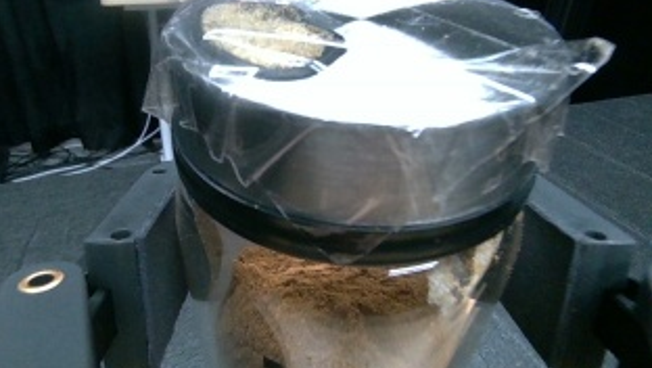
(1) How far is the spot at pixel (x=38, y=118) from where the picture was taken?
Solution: 6.5 ft.
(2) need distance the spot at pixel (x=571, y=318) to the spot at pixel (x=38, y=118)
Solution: 7.8 ft.
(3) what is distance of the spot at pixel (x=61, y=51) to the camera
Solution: 6.2 ft.
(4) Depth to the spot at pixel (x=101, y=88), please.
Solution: 6.6 ft.
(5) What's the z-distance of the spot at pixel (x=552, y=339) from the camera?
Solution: 0.3 ft.
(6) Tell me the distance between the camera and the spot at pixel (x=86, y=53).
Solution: 6.3 ft.
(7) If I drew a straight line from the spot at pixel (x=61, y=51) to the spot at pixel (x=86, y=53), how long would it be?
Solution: 0.3 ft.
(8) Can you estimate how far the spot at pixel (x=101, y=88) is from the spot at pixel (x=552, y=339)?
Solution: 7.4 ft.
